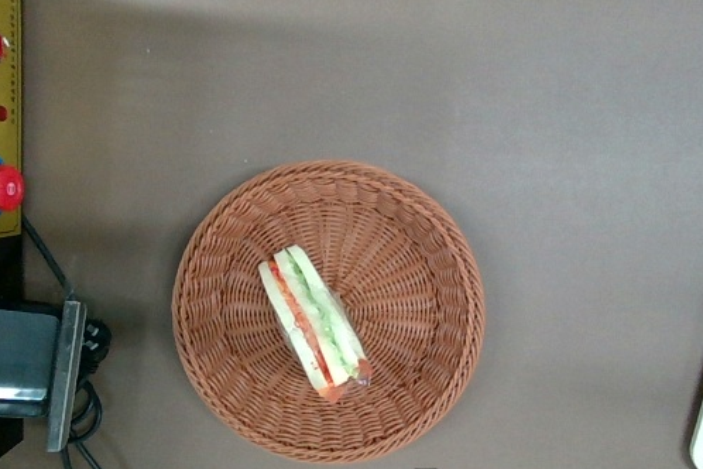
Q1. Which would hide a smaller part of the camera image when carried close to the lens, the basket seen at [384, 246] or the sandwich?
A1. the sandwich

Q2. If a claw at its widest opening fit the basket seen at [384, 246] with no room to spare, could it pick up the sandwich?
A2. yes

